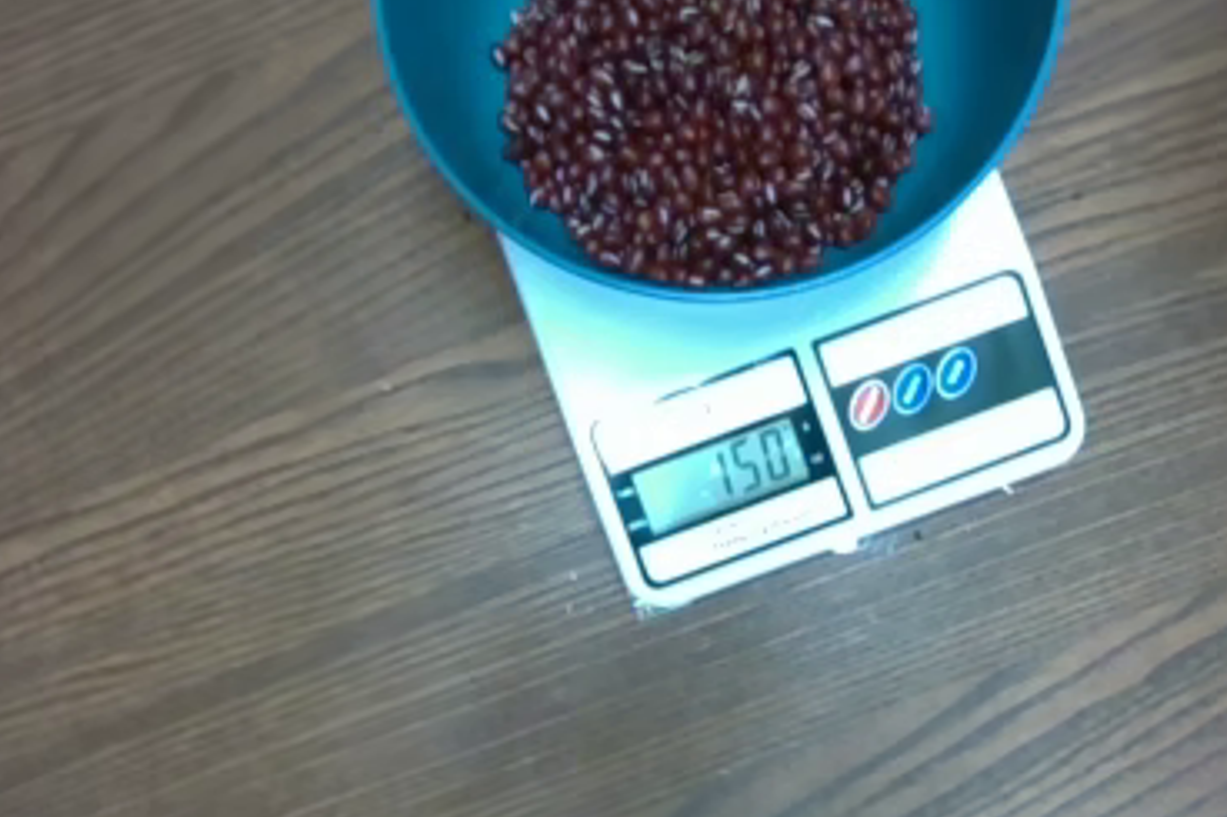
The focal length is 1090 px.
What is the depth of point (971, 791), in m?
0.351
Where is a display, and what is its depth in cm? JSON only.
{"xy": [745, 468], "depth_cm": 33.9}
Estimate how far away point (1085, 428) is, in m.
0.354
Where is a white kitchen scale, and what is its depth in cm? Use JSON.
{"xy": [798, 418], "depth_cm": 33.7}
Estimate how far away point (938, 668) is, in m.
0.352
